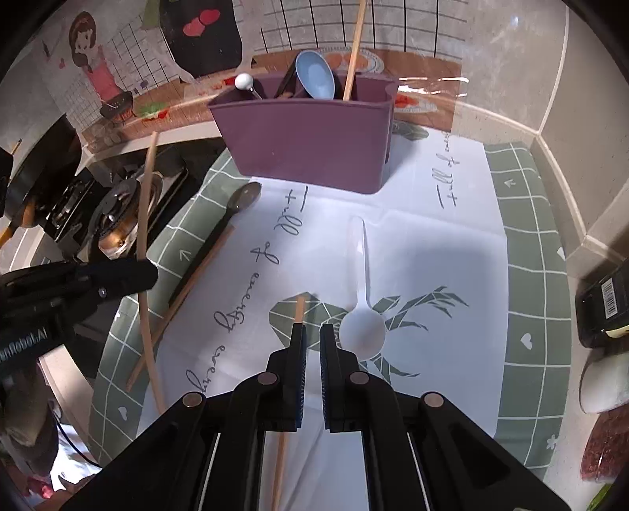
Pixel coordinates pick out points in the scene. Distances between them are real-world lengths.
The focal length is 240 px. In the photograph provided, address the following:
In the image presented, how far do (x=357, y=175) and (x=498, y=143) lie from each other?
254mm

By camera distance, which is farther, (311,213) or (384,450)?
(311,213)

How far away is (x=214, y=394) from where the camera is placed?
16.1 cm

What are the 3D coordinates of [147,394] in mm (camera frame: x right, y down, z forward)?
(-160, 130, 163)

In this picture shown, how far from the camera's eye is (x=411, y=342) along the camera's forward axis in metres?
0.169

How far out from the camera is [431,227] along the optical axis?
0.216m

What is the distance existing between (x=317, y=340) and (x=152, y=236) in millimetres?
242

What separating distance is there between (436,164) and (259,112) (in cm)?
21.4

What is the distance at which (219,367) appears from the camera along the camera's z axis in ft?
0.564

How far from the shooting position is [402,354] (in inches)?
6.48

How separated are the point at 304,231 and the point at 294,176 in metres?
0.071

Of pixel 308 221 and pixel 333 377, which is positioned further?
pixel 308 221

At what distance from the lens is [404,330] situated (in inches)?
6.86

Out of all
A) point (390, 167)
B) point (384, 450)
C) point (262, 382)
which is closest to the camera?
point (384, 450)

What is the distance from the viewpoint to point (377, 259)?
207mm

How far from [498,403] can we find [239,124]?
349 mm

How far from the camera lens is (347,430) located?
0.212 ft

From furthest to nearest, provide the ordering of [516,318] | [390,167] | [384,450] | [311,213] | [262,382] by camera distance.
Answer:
[390,167], [311,213], [516,318], [262,382], [384,450]

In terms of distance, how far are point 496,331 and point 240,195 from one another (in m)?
0.295

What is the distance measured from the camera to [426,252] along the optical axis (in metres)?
0.204

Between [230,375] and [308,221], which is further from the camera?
[308,221]

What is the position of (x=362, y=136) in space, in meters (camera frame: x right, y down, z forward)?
(0.041, -0.102, 0.188)

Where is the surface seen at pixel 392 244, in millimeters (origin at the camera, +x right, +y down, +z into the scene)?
(71, -10, 213)
